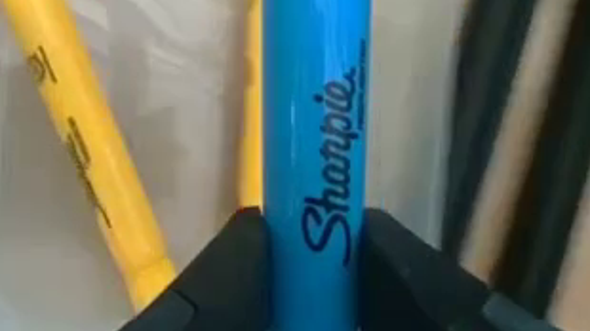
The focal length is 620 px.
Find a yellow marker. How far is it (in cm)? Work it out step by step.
Position in the image: (37, 10)
Edges: (68, 149), (117, 129)
Span in the image = √((117 - 68)² + (149 - 129)²) = 53 px
Actual span ≈ 1.5 cm
Distance = focal length · actual span / span in the image = 620 · 1.5 / 53 = 17.5 cm
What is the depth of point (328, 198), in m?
0.09
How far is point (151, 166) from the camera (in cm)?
21.3
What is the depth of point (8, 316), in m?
0.20
